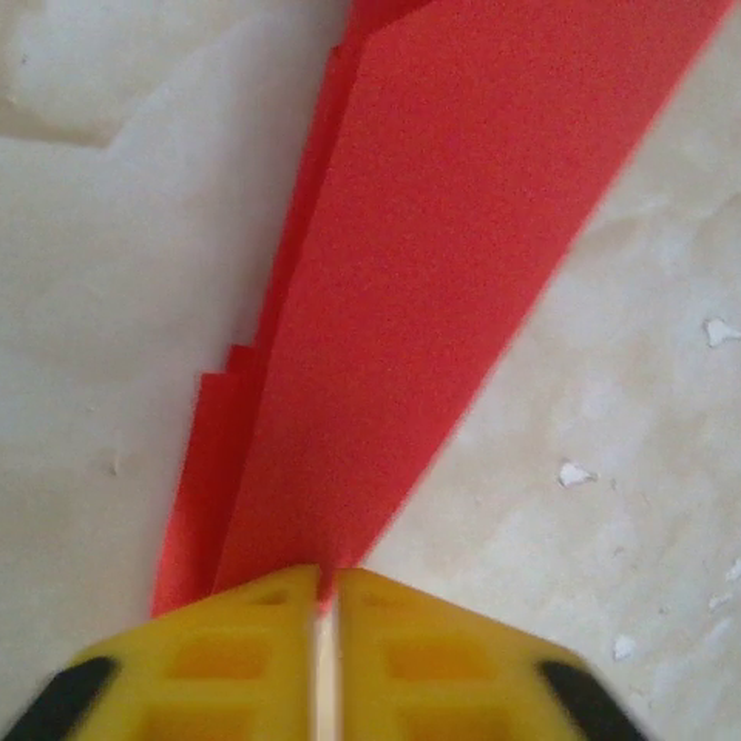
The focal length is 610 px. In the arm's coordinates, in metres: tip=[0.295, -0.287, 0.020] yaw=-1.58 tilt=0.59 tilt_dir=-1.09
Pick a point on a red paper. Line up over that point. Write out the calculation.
Red paper: pixel (457, 278)
Going straight down, the gripper lands at: (310, 582)
Error right in the image: about 0.020 m
Error up in the image: about 0.049 m
Image right, in the arm's axes = (cos(yaw), sin(yaw)) = (cos(-1.58), sin(-1.58)) = (-0.009, -1.000)
Image up, in the arm's axes = (-sin(yaw), cos(yaw)) = (1.000, -0.009)
Move = error right * image right + error up * image up = 0.020 * (-0.009, -1.000) + 0.049 * (1.000, -0.009) = (0.049, -0.020) m
Target = tip + move = (0.295, -0.287) + (0.049, -0.020) = (0.344, -0.307) m
Length of the move = sqrt(0.049^2 + (-0.020)^2) = 0.053 m
Lined up before moving (within 0.02 m)? 0.053 >= 0.02, so no
